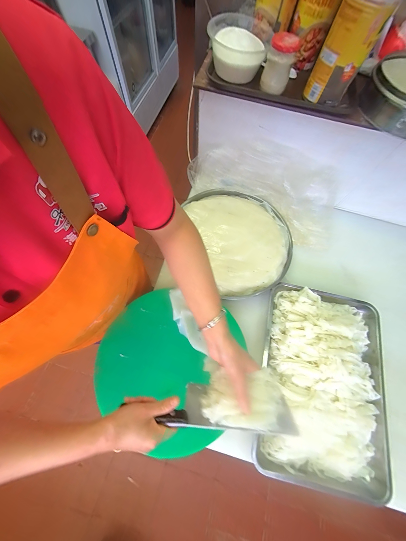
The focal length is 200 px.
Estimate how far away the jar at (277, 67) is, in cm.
46.7
